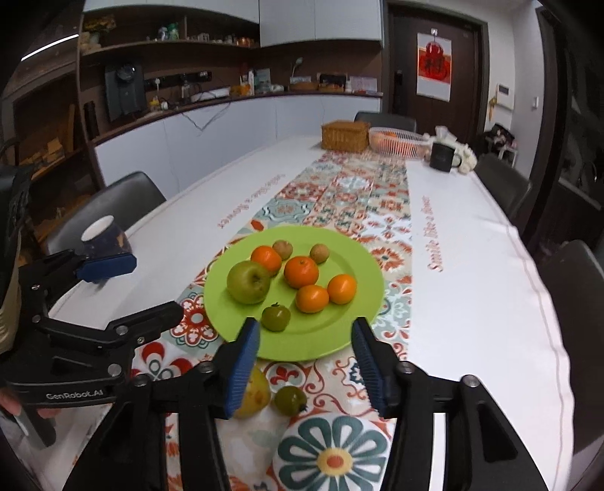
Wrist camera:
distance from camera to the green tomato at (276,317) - 23 centimetres
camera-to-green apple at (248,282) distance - 24 centimetres
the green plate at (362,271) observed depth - 29 centimetres
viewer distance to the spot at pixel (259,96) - 143 centimetres
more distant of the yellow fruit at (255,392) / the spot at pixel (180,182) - the spot at pixel (180,182)
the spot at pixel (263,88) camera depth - 165 centimetres
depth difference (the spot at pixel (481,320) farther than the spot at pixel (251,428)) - 7 centimetres
